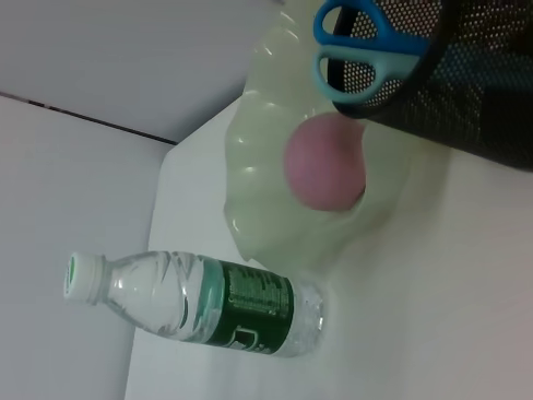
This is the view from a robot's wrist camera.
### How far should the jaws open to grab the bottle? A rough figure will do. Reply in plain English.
I'd estimate 58 mm.

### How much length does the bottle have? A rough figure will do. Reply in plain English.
Best guess, 178 mm.

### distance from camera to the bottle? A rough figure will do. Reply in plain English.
Approximately 428 mm.

